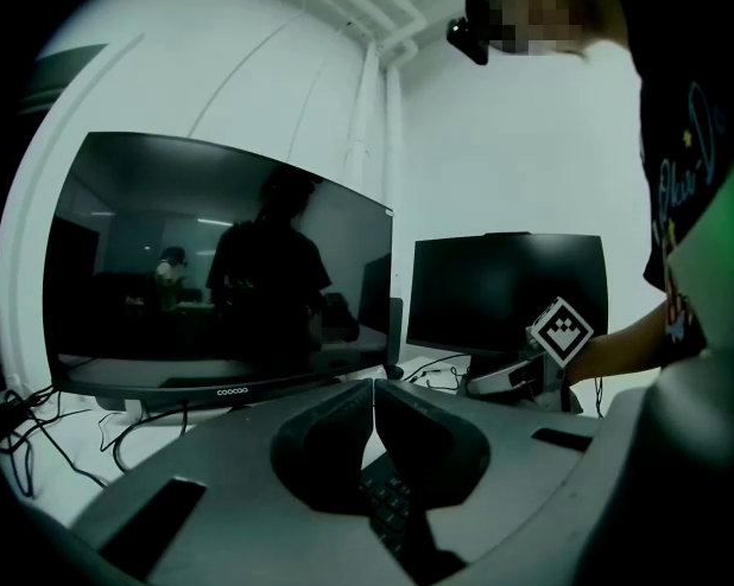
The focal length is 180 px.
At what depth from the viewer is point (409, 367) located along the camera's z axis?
63.8 centimetres

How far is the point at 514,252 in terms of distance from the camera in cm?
38.7

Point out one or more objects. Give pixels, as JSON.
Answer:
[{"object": "keys", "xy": [393, 503]}]

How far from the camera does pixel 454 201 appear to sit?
2.499ft

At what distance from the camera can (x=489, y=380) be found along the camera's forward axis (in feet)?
0.671

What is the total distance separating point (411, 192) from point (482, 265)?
0.671 meters

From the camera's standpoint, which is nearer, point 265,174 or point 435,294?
point 265,174

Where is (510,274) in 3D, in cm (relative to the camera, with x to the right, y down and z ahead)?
(36.9, -4.8, 38.9)

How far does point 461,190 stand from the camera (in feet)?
2.429

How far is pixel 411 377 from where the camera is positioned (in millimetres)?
537

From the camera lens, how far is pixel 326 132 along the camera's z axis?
54.8 cm

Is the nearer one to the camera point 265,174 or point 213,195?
point 213,195

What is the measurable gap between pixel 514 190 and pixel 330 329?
3.033 feet

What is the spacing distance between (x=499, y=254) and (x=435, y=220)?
0.481 meters

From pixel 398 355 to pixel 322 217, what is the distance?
20.17 inches

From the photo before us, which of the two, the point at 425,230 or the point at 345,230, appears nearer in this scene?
the point at 345,230

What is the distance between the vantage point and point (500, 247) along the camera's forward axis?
1.345 feet

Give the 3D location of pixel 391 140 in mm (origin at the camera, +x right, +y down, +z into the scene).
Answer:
(118, -751, 720)
